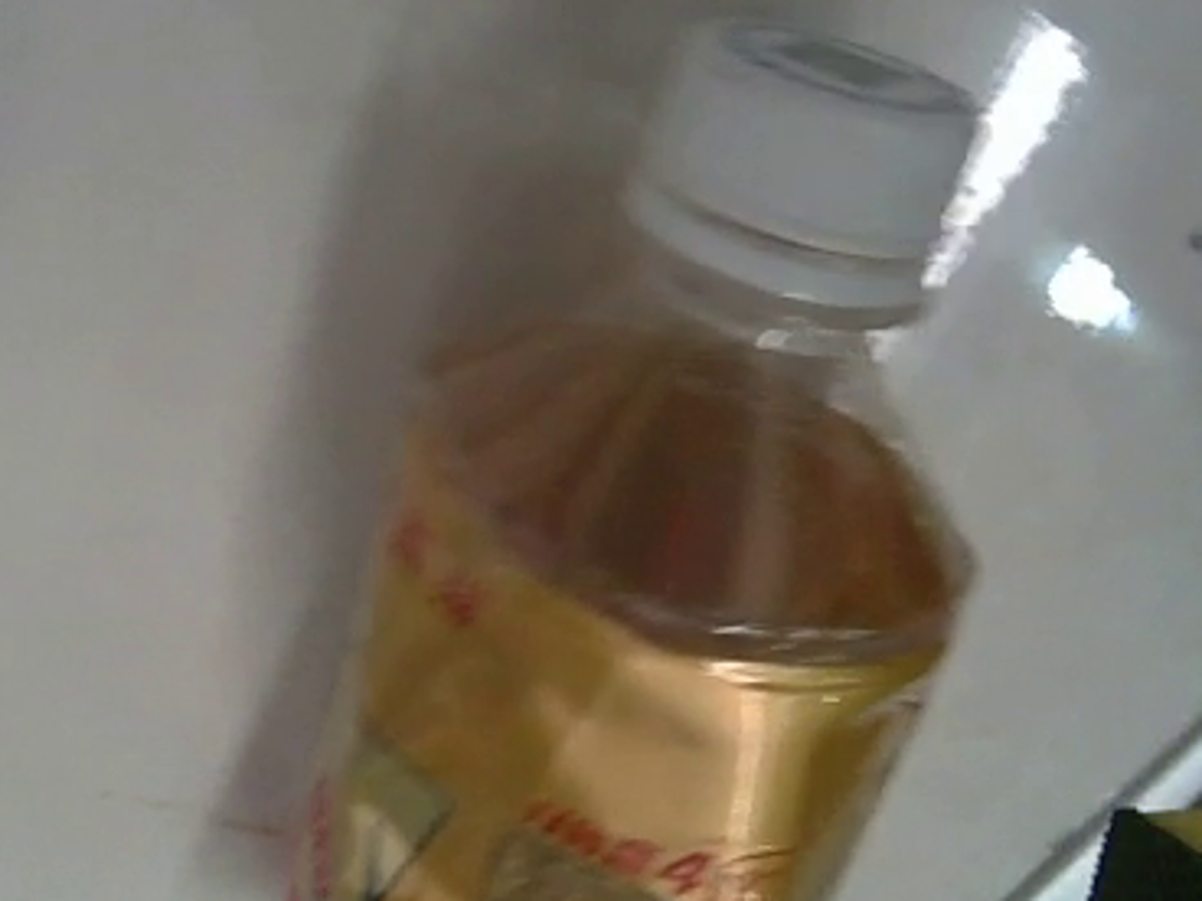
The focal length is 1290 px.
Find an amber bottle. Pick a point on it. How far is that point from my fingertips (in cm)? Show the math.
Where the fingertips would meet: pixel (469, 866), depth ≈ 9.4 cm
Amber bottle: pixel (638, 736), depth ≈ 12.2 cm
Forward = object depth - fingertip depth = 12.2 - 9.4 = 2.8 cm
Right of the fingertips ≈ 1.7 cm
Down from the fingertips ≈ -0.2 cm
Distance = sqrt(forward^2 + right^2 + down^2) = sqrt(2.8^2 + 1.7^2 + (-0.2)^2) = 3.3 cm
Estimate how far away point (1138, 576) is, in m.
0.179
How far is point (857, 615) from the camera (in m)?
0.124
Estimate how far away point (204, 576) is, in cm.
19.7
